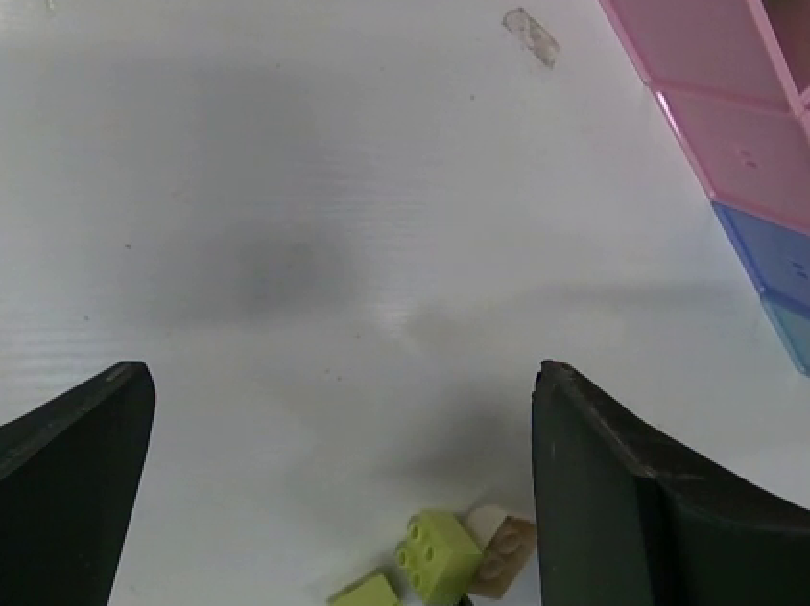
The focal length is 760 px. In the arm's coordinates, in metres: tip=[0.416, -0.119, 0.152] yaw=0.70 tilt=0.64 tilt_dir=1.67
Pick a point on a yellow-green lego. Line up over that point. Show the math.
Yellow-green lego: pixel (436, 557)
Going straight down, the gripper lands at: (183, 218)
Gap right in the picture ≈ 0.098 m
Gap up in the picture ≈ -0.163 m
Picture right, in the arm's axes = (cos(yaw), sin(yaw)) = (cos(0.70), sin(0.70)) = (0.765, 0.644)
Picture up, in the arm's axes = (-sin(yaw), cos(yaw)) = (-0.644, 0.765)
Move = gap right × picture right + gap up × picture up = 0.098 × (0.765, 0.644) + (-0.163) × (-0.644, 0.765) = (0.180, -0.062) m
Goal = tip + move = (0.416, -0.119) + (0.180, -0.062) = (0.596, -0.181) m
Distance to move = √(0.180² + (-0.062)²) = 0.190 m
Lined up already (within 0.02 m)? 0.190 ≥ 0.02, so no
